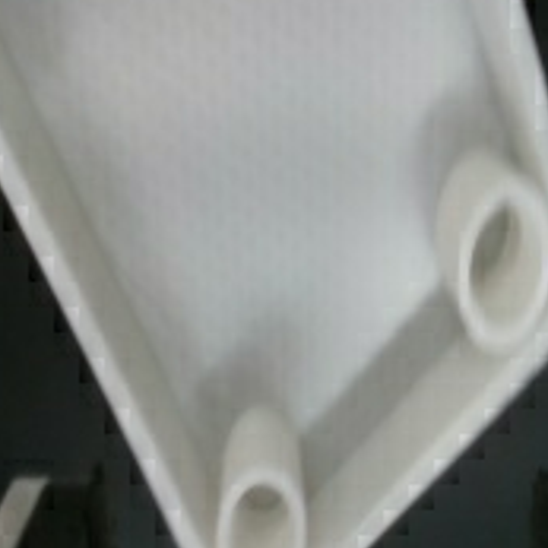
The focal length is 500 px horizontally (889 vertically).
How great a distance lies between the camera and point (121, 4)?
17.5 centimetres

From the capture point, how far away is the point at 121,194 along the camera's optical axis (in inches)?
7.40

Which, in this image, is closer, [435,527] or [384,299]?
[384,299]

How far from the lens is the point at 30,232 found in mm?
161

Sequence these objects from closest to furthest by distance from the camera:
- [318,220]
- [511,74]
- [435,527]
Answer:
[511,74] → [318,220] → [435,527]

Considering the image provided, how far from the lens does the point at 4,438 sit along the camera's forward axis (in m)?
0.206

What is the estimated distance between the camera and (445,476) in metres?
0.221

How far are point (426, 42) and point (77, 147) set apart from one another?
0.129 meters

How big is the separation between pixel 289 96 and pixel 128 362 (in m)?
0.079

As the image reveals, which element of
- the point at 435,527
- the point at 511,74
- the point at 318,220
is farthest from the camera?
the point at 435,527

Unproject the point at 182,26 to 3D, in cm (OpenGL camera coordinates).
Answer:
(-3.3, 4.9, -17.8)

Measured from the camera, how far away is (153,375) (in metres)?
0.195

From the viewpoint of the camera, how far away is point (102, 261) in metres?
0.189

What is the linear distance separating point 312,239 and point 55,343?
0.103m

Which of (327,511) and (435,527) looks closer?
(327,511)

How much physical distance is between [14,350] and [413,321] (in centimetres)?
15.8

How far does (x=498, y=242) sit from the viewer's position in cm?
19.6

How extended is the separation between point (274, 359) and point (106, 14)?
96 mm

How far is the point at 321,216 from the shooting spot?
193 millimetres

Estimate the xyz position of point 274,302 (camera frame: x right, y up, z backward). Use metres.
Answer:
(0.000, -0.006, -0.199)

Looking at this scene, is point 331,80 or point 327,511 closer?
point 331,80

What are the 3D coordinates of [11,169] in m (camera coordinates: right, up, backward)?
(-0.081, 0.018, -0.157)
